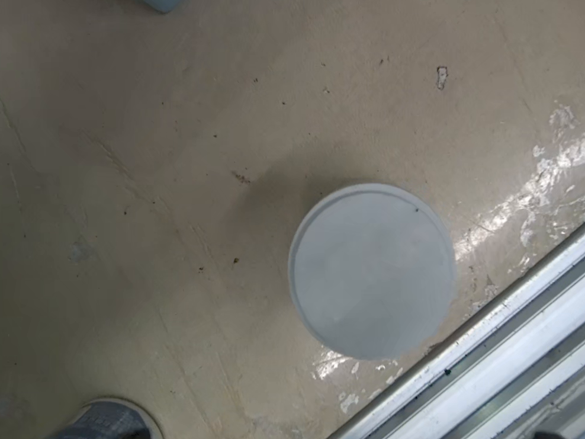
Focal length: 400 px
Hey, how wide's the short round white-lidded can? 6.3 cm
I'd like to know which is nearer the camera: the scuffed beige worktop or the short round white-lidded can. The short round white-lidded can
